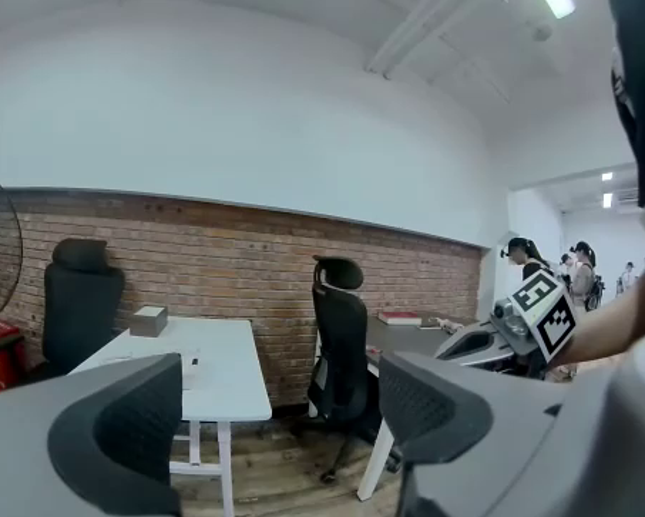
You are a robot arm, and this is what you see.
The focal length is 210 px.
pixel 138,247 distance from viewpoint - 0.971 m
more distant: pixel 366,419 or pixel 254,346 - Pixel 366,419
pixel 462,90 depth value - 1.951 m
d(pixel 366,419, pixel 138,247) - 1.608 m
